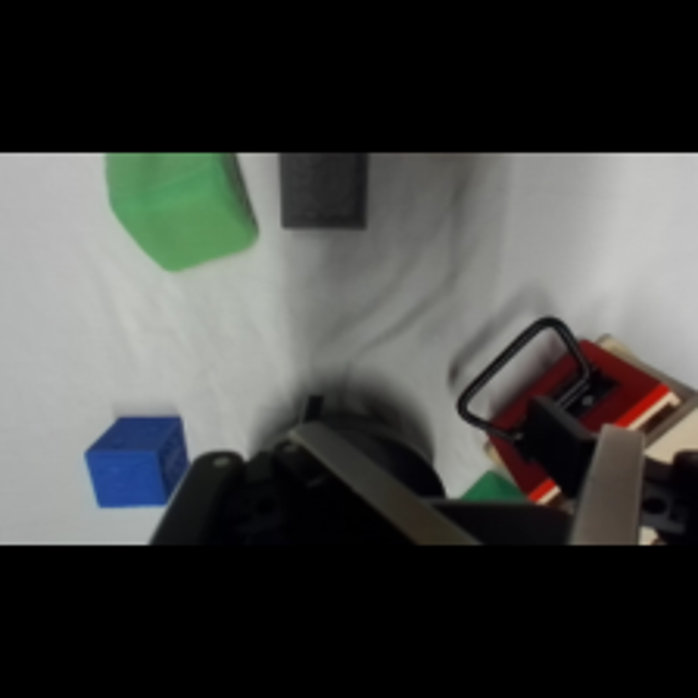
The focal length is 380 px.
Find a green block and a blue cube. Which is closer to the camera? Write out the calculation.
Green block: pixel (182, 204), depth ~ 24.4 cm
Blue cube: pixel (138, 462), depth ~ 30.1 cm
Depths: 24.4 < 30.1
Closer: green block
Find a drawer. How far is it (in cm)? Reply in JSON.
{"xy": [599, 412], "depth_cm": 27.1}
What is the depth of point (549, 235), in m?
0.30
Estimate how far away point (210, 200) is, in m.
0.24
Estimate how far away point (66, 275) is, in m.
0.30
